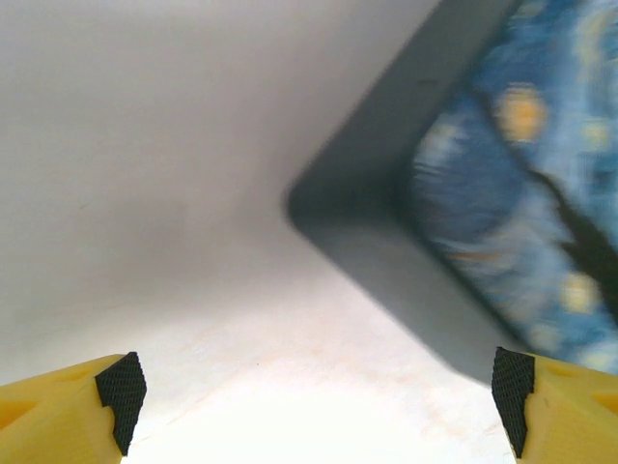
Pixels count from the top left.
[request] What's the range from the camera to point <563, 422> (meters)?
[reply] 0.068m
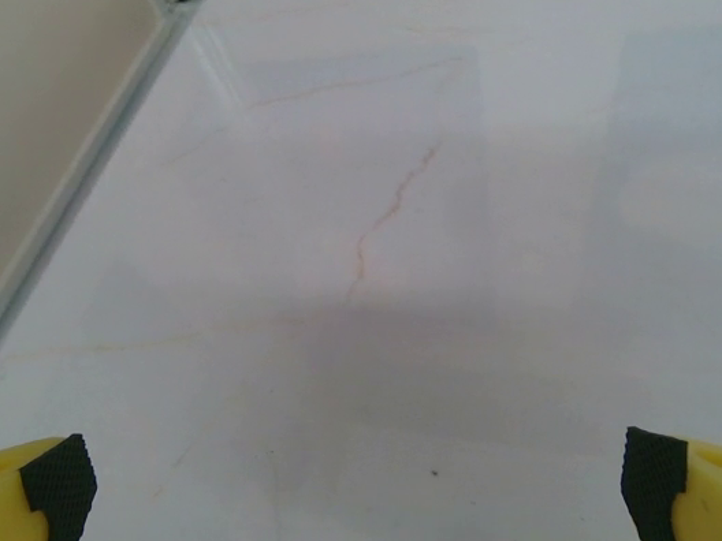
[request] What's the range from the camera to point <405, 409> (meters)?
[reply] 0.208m
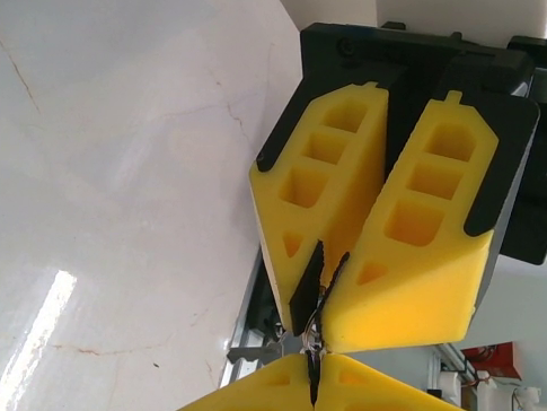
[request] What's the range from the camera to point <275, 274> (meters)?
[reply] 0.096m
